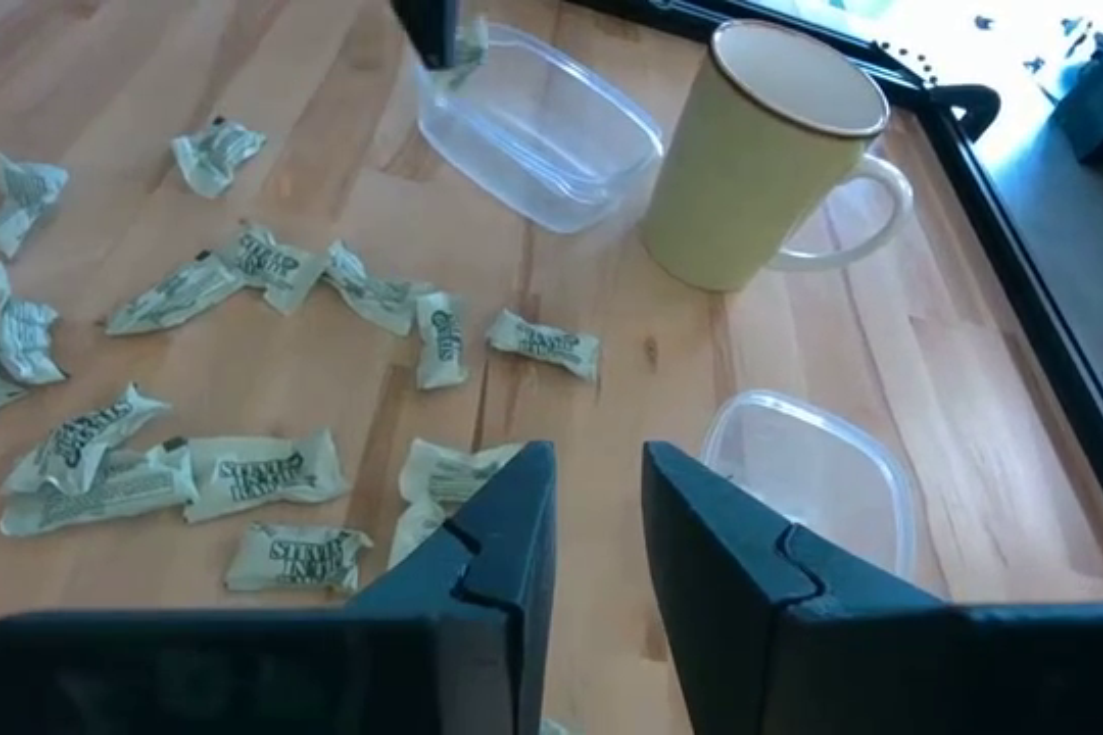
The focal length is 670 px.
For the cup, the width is twelve centimetres.
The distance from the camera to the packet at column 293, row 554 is twenty-three centimetres.
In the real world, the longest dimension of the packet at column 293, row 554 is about four centimetres.
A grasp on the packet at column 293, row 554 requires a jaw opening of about two centimetres.
